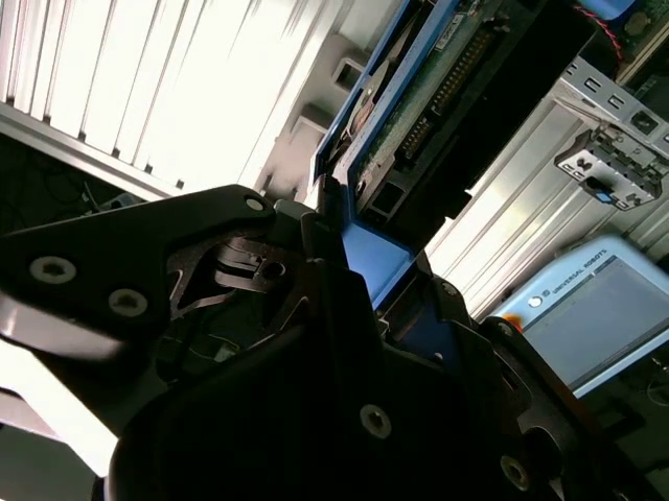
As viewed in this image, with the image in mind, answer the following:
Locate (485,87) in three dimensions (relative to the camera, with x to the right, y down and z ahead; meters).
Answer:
(0.041, -0.044, 0.112)

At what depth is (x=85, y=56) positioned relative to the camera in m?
0.43

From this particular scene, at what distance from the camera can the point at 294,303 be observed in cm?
9.8

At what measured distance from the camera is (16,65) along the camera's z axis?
432 mm

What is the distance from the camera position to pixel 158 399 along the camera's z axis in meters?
0.06

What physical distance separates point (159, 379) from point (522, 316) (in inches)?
21.95

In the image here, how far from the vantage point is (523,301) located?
1.759ft

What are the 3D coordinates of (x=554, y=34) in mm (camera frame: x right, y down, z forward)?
(56, -54, 104)

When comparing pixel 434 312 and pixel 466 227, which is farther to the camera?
pixel 466 227

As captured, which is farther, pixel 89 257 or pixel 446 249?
pixel 446 249

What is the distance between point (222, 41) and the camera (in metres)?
0.41

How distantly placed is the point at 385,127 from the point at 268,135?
33.9 centimetres

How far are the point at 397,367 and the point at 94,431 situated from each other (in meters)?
0.06

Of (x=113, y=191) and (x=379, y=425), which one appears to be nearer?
(x=379, y=425)

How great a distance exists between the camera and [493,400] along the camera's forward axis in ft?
0.28

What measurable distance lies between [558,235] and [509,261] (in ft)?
0.22

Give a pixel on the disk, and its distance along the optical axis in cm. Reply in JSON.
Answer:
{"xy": [418, 104], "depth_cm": 12.8}

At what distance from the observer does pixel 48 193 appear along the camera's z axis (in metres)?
1.40
